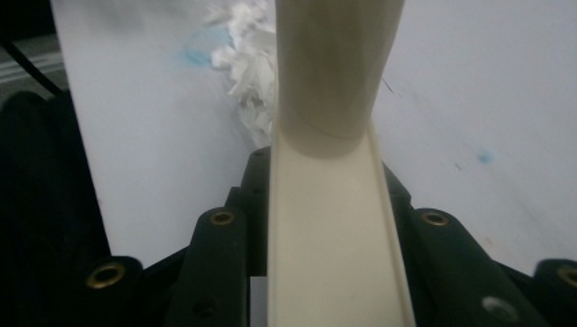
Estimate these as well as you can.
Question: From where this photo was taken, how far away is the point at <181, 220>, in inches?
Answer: 6.3 in.

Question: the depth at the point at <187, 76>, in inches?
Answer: 8.4 in.

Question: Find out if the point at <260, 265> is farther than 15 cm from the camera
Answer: No.

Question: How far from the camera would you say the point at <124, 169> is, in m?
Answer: 0.172 m.

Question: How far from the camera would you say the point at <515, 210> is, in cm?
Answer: 17.9 cm.

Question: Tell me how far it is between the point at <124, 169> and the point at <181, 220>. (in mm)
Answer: 48 mm.

